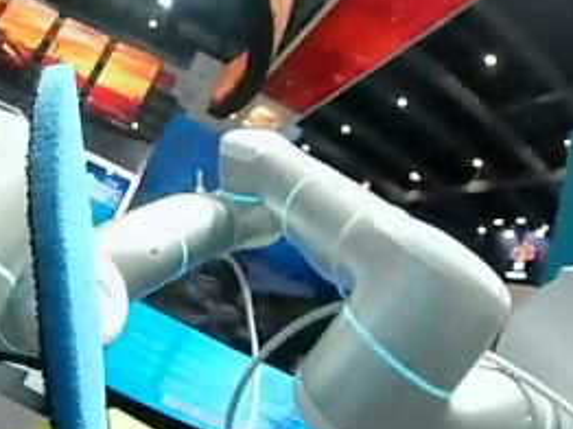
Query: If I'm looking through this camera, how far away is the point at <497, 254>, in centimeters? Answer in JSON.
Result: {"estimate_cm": 739.2}
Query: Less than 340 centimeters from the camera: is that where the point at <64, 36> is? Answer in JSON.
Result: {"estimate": false}
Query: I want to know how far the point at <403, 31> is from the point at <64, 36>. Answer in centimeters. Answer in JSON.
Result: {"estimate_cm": 479.4}
